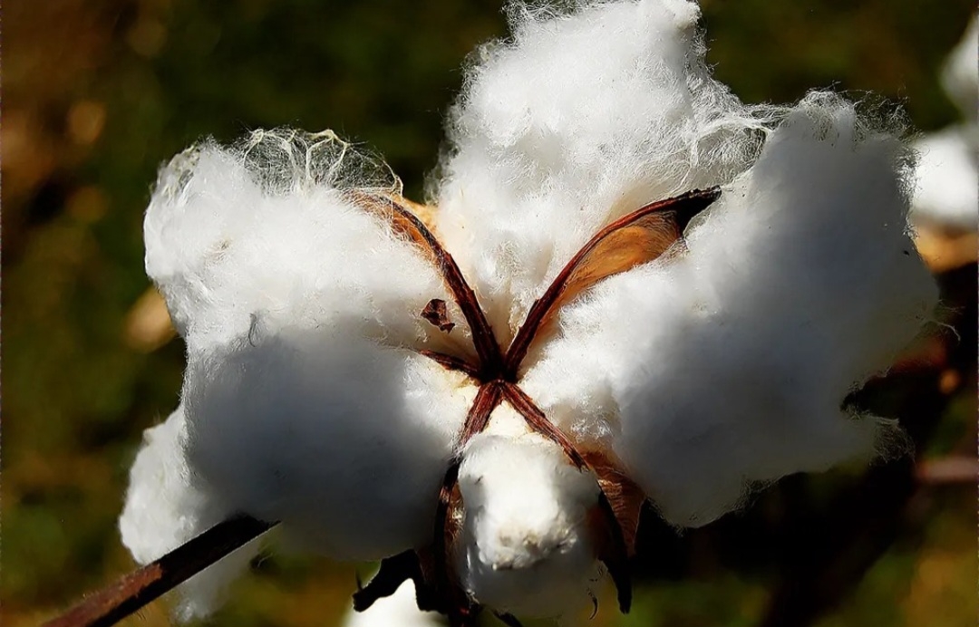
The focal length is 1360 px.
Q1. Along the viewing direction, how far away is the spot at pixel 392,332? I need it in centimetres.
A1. 13.8

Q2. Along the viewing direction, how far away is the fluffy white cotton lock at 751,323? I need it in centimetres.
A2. 12.3

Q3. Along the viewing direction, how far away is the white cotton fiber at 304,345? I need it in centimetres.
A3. 13.0

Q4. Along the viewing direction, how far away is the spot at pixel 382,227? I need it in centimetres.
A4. 14.0

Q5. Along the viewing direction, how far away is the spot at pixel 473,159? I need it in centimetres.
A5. 15.0

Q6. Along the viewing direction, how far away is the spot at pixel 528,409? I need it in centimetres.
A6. 13.2

